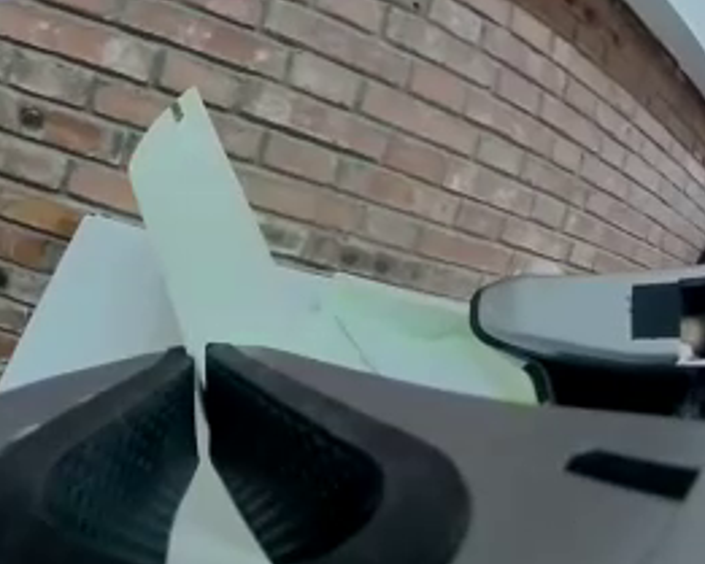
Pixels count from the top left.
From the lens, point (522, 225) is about 82.1 cm away.
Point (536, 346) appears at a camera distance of 16.5 cm.
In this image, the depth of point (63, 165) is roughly 40.7 cm.
